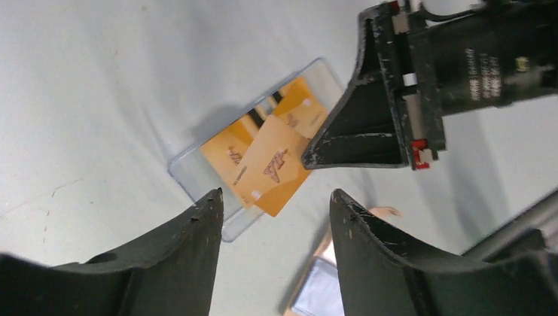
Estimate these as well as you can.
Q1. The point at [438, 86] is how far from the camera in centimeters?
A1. 18.1 cm

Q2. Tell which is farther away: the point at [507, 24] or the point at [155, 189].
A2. the point at [155, 189]

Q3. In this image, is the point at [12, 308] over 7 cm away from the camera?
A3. no

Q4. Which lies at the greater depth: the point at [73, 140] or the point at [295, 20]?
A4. the point at [295, 20]

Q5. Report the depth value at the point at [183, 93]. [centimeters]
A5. 35.8 cm

